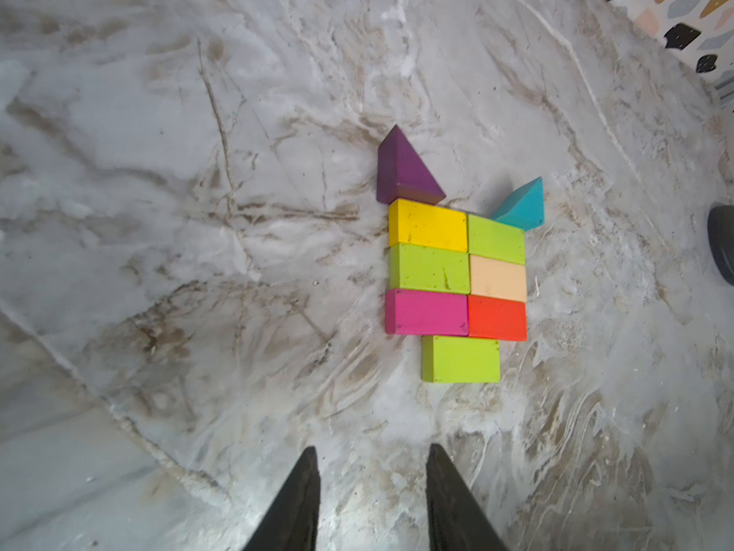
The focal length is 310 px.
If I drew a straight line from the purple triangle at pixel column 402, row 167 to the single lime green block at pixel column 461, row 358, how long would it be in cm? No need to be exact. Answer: 13
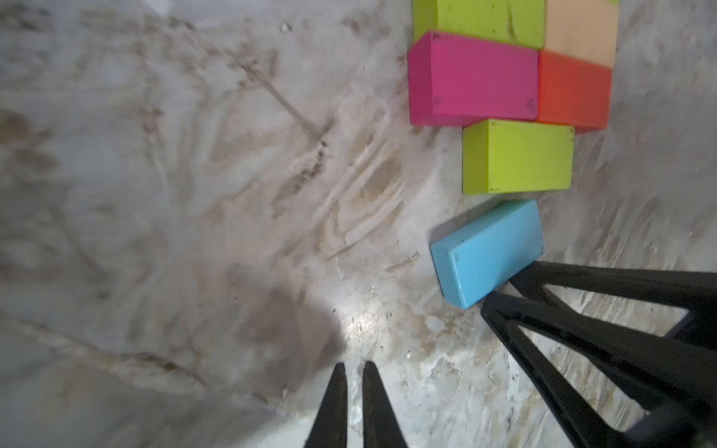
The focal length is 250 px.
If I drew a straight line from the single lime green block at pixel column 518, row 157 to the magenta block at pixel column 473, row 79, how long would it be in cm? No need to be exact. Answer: 4
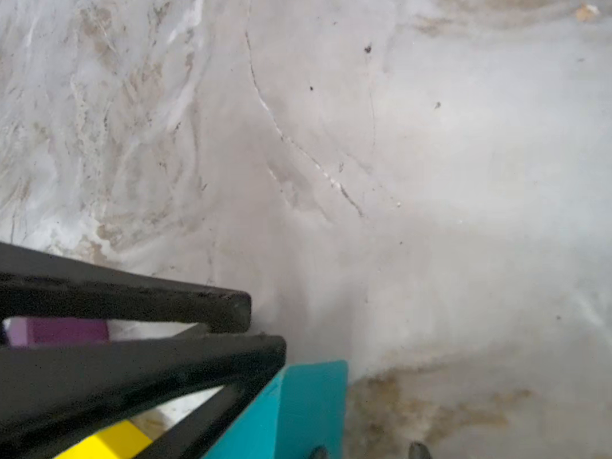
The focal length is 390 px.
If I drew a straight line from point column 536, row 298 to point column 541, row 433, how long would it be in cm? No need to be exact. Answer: 3
